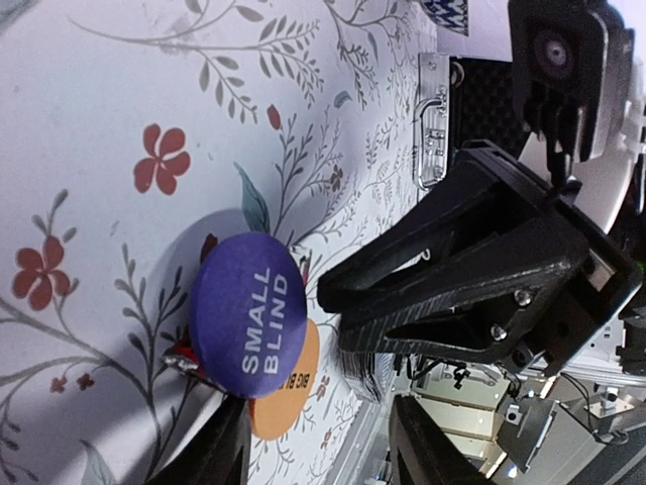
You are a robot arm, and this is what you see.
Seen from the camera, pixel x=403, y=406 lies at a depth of 8.4 cm.
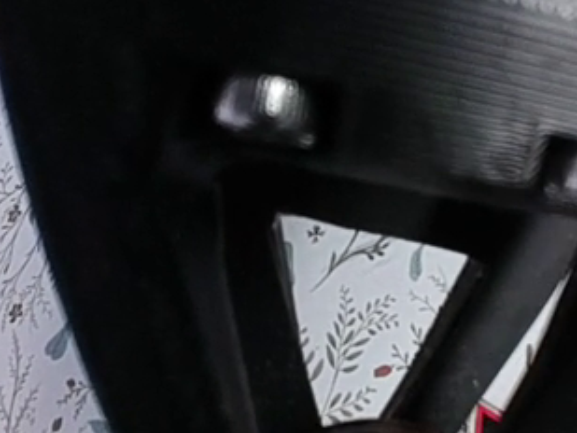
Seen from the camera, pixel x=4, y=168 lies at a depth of 51.5 cm.
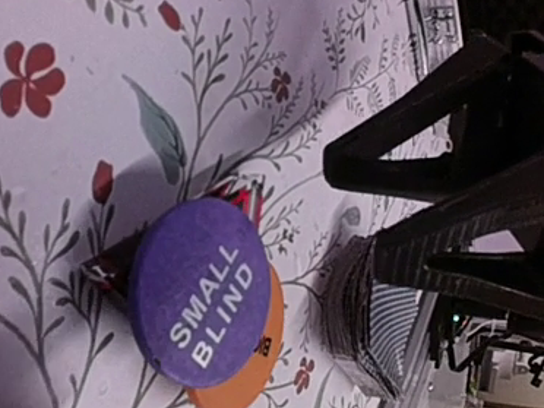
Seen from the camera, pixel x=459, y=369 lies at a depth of 61.2 cm.
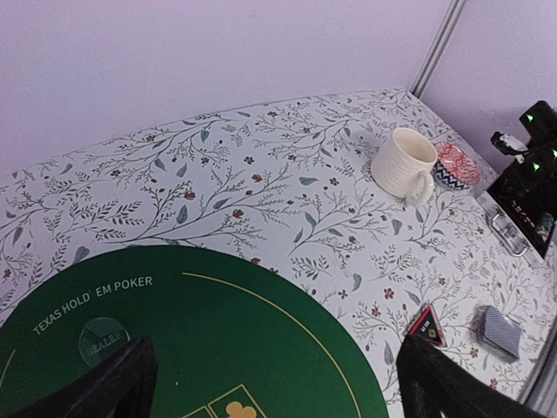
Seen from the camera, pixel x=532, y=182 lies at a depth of 43.7 cm.
